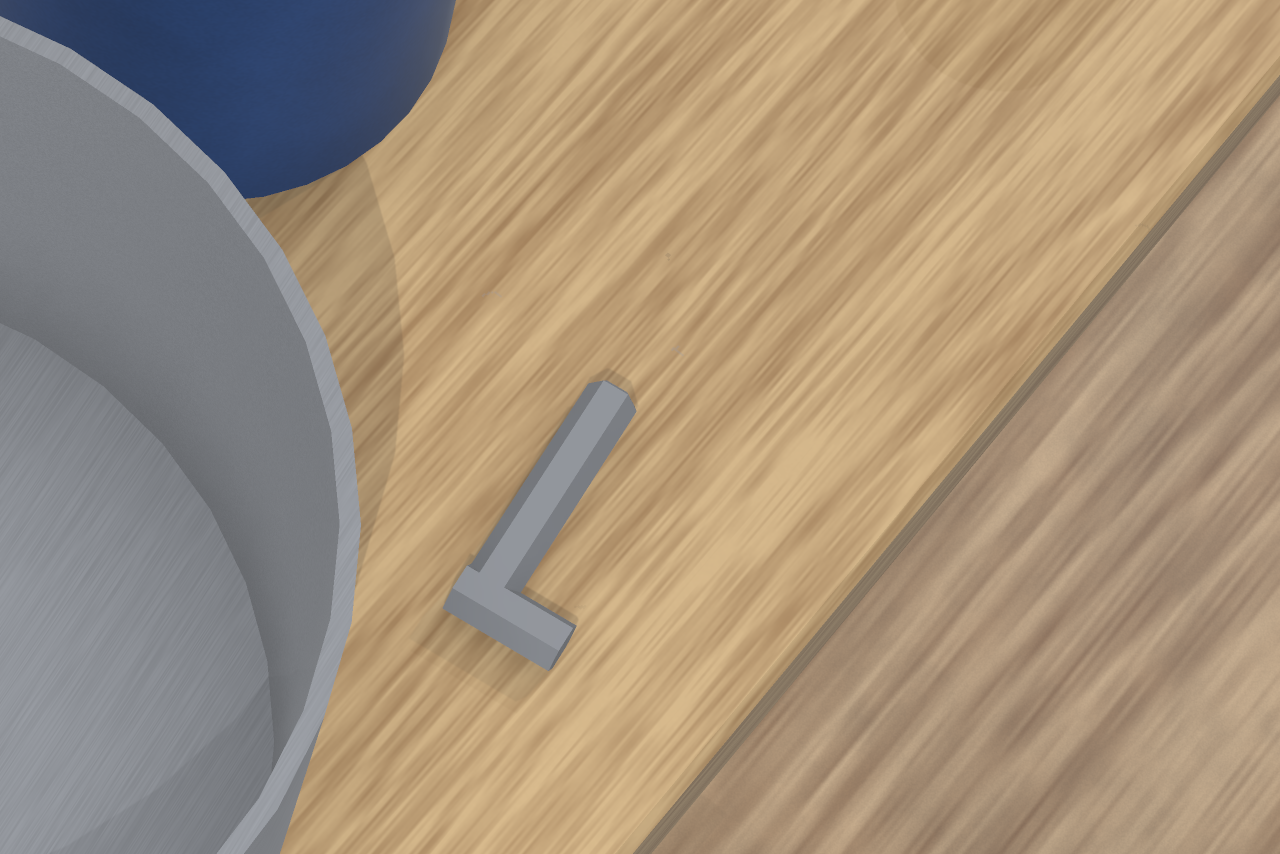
| estimated 3D distance, the hex key at (537,528) to the spot at (785,218) | 7.7 centimeters. |
| depth reading for the hex key at (537,528) | 74.1 centimeters. |
| camera range to the spot at (152,834) | 71.5 centimeters. |
| the spot at (231,737) z distance from camera | 72.4 centimeters. |
| straight-line distance the spot at (313,295) to the spot at (58,374) | 4.6 centimeters. |
| depth of the spot at (526,493) | 74.5 centimeters. |
| measured distance the spot at (231,737) to the spot at (526,493) | 6.4 centimeters. |
